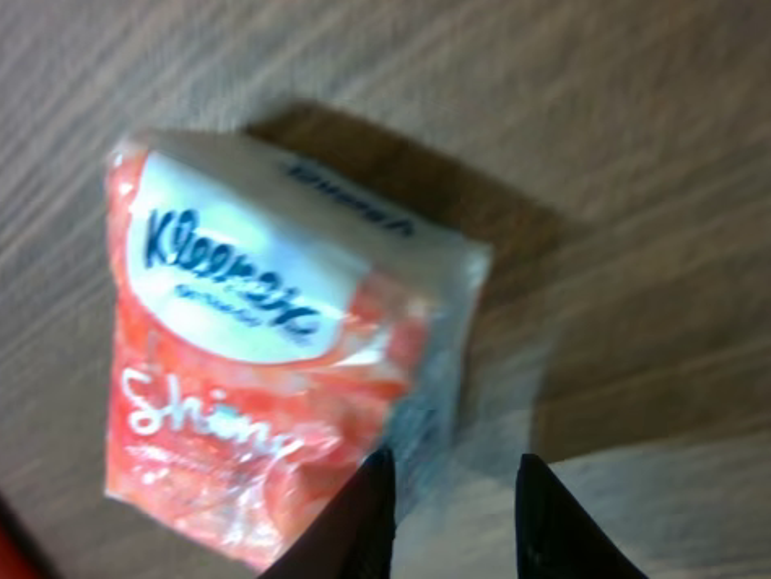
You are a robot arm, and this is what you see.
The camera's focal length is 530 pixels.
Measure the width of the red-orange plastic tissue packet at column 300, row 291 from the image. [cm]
6.2
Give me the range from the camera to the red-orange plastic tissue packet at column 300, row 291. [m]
0.078
